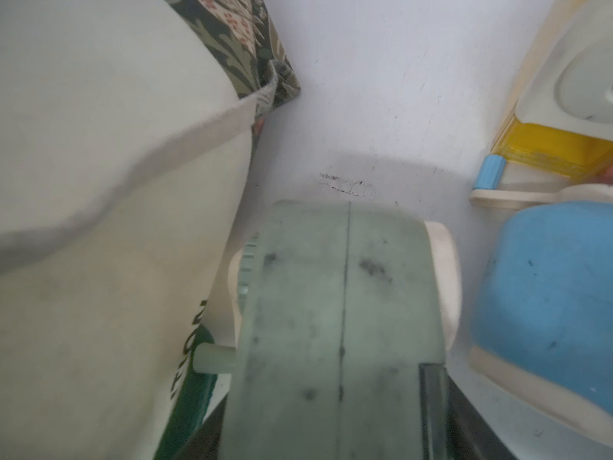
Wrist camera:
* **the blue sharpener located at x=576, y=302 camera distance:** 8.0 cm
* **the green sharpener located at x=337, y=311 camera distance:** 7.1 cm
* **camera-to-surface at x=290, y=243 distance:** 7.9 cm
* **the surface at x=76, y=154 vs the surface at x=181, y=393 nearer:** The surface at x=76, y=154
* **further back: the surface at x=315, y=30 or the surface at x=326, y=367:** The surface at x=315, y=30
